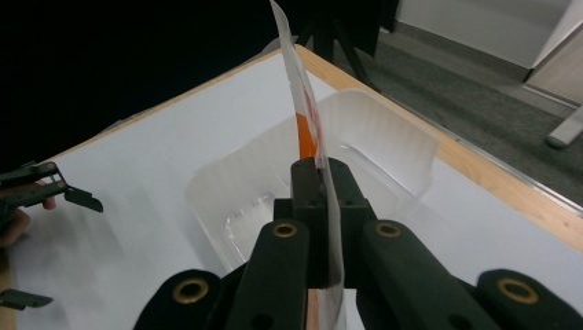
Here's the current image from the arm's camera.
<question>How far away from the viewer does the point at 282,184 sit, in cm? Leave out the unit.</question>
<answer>38.2</answer>
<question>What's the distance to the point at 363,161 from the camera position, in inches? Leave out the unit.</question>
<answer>15.5</answer>
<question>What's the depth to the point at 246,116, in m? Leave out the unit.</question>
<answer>0.479</answer>
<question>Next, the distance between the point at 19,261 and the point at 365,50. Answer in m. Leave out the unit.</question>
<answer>1.535</answer>
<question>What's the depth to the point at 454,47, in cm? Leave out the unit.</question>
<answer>158.1</answer>
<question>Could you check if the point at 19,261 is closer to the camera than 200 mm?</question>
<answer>no</answer>
